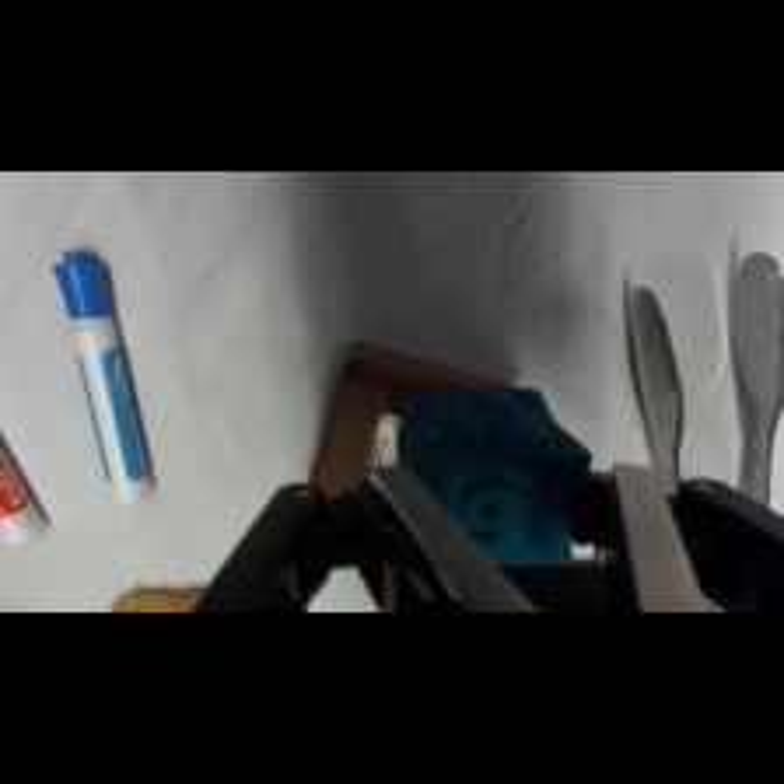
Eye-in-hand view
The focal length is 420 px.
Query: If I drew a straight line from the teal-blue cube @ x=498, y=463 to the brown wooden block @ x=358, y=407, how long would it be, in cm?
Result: They're about 7.7 centimeters apart.
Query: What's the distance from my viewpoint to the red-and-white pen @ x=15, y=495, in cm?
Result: Approximately 21.9 centimeters.
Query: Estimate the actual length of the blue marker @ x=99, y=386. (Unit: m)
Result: I'd say 0.121 meters.
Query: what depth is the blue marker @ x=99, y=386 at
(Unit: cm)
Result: 19.7 centimeters.
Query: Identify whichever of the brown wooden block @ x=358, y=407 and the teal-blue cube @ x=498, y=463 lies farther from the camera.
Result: Probably the brown wooden block.
